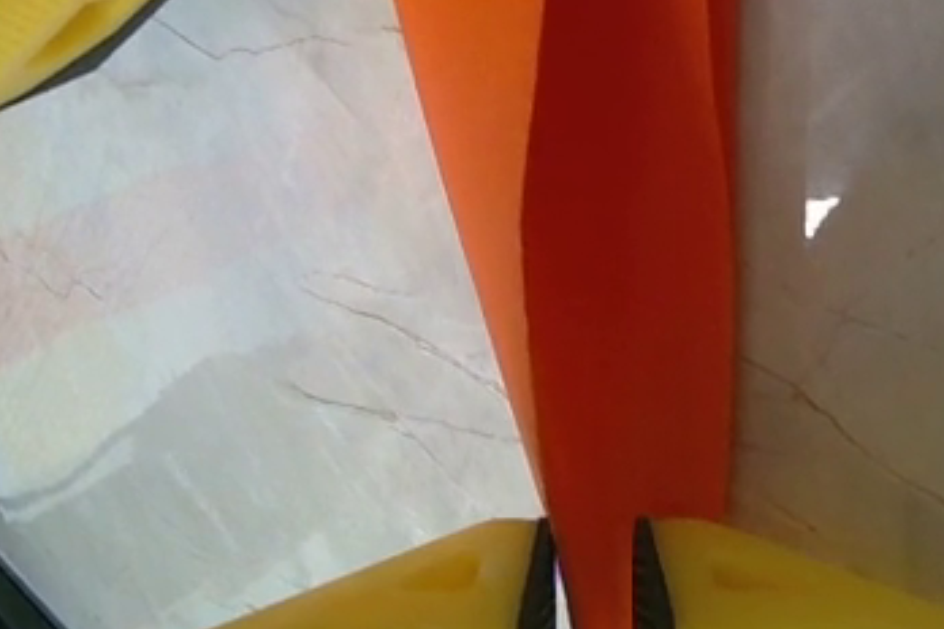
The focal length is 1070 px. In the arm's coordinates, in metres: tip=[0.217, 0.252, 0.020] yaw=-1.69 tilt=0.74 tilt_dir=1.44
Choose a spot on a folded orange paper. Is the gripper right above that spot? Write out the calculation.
Folded orange paper: pixel (600, 220)
Where the gripper would land: (606, 559)
Offset right in the picture ~ -0.006 m
Offset up in the picture ~ 0.030 m
Picture right, in the arm's axes = (cos(yaw), sin(yaw)) = (cos(-1.69), sin(-1.69)) = (-0.119, -0.993)
Picture up, in the arm's axes = (-sin(yaw), cos(yaw)) = (0.993, -0.119)
Move = offset right * picture right + offset up * picture up = -0.006 * (-0.119, -0.993) + 0.030 * (0.993, -0.119) = (0.031, 0.002) m
New position = tip + move = (0.217, 0.252) + (0.031, 0.002) = (0.248, 0.254) m
Length of the move = sqrt(0.031**2 + 0.002**2) = 0.031 m
Lined up (within 0.02 m)? 0.031 >= 0.02, so no
